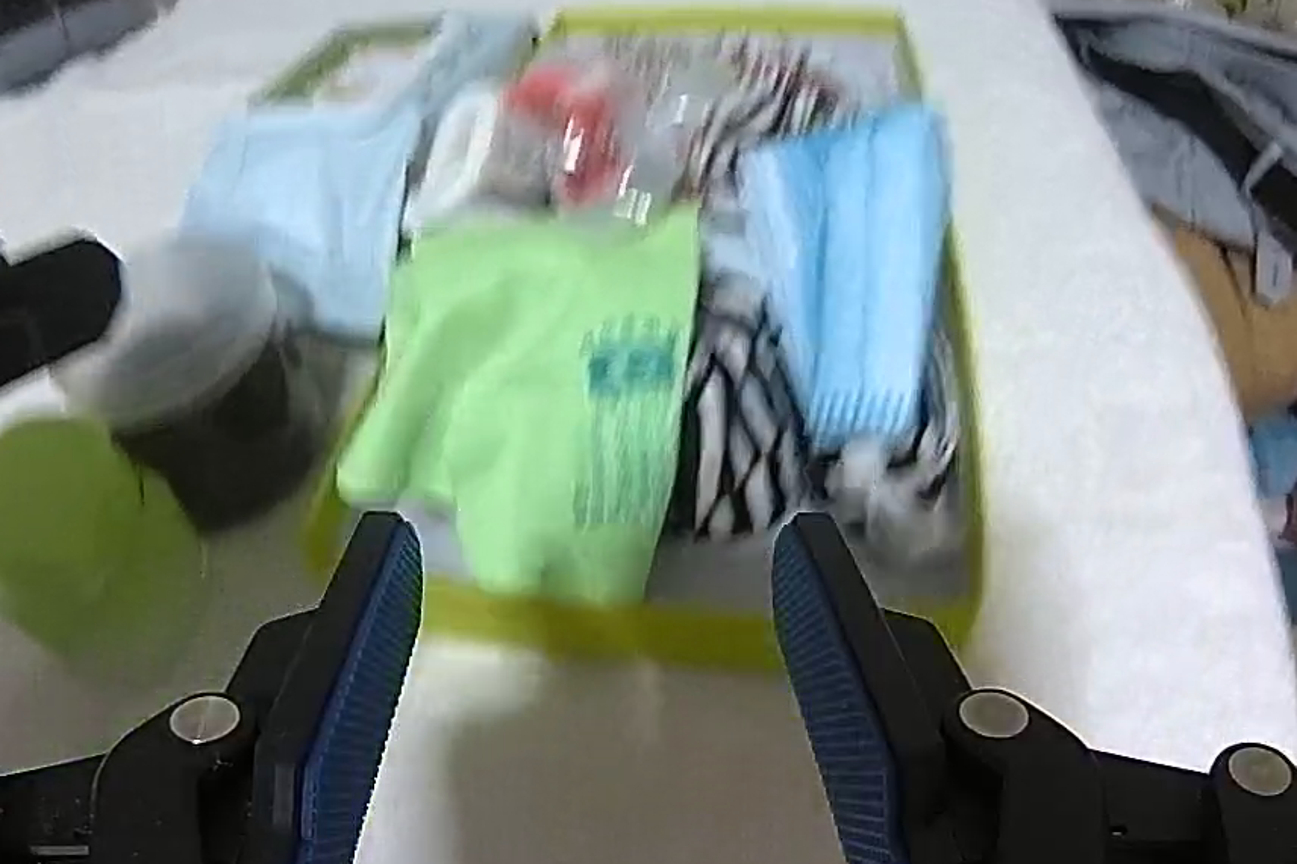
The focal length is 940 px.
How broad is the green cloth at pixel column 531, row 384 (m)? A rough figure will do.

That'd be about 0.07 meters.

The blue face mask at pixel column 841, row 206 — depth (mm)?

Its depth is about 214 millimeters.

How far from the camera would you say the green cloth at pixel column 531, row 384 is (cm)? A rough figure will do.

It's roughly 20 centimeters from the lens.

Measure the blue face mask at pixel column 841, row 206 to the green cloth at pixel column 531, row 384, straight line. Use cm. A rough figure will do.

It comes to 8 centimeters.

